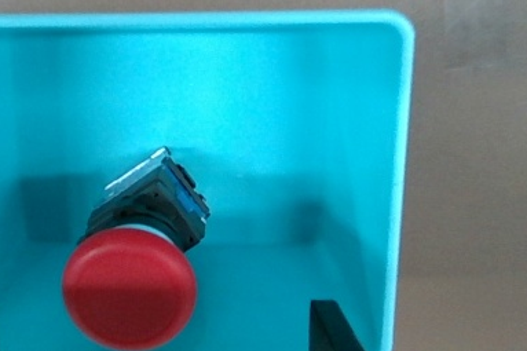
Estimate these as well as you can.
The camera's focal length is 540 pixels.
Operator: Where's the red button at pixel column 127, row 280 relative to you, gripper frame, all three ways? (Unit: cm) Round it. Spell it out.
Robot: left one centimetre; up two centimetres; back two centimetres
